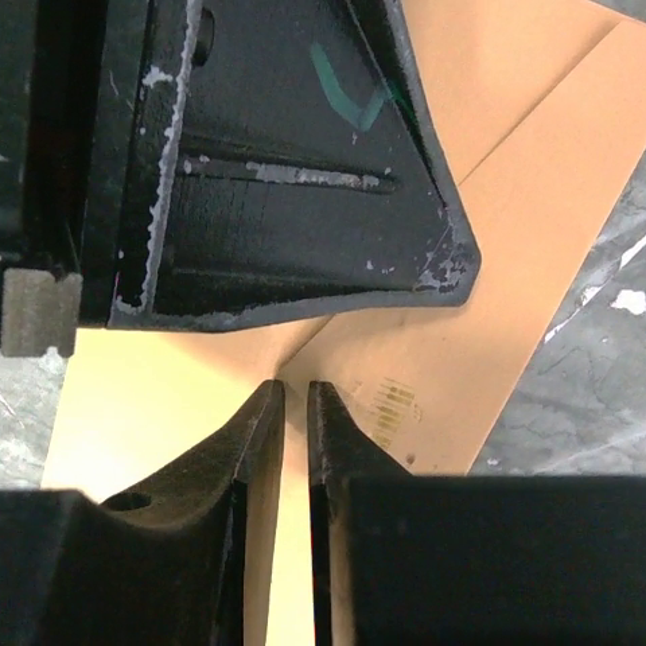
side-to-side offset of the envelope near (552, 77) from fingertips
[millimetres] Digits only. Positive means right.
54

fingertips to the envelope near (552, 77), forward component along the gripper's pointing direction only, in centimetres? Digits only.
3.5

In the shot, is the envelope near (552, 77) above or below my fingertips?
above

